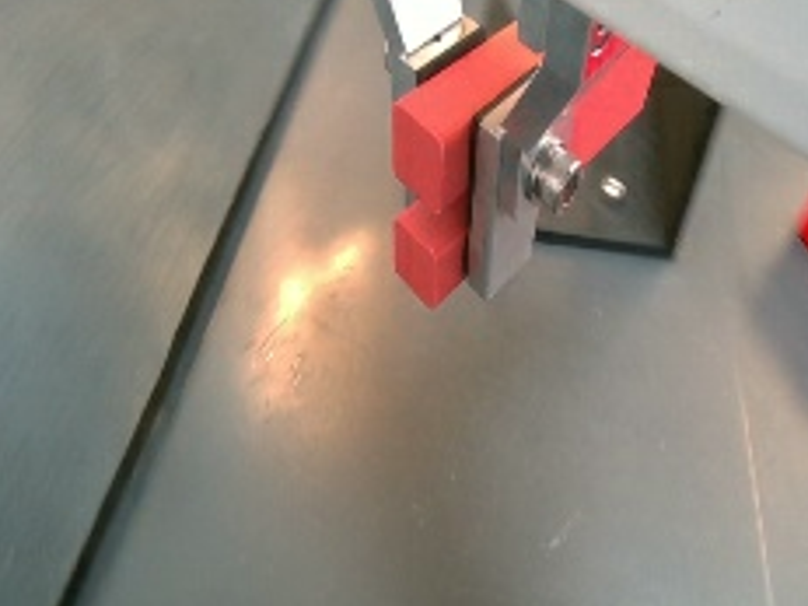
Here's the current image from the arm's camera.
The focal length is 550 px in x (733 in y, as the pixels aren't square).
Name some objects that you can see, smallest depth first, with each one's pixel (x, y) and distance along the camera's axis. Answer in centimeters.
- red object: [428, 246]; 13.6 cm
- black metal plate: [659, 155]; 28.7 cm

